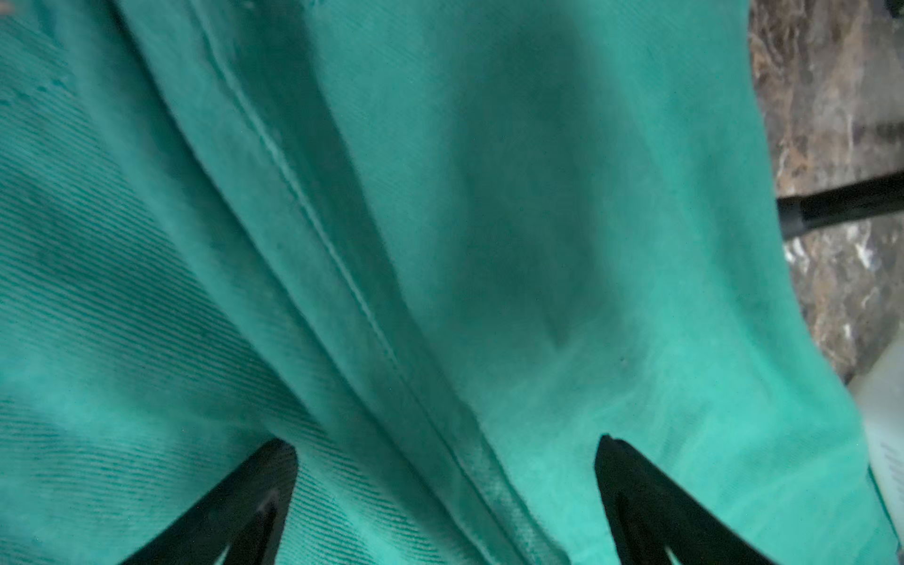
Is the teal cloth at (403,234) within a radius of 100 millimetres around the gripper fingertips?
Yes

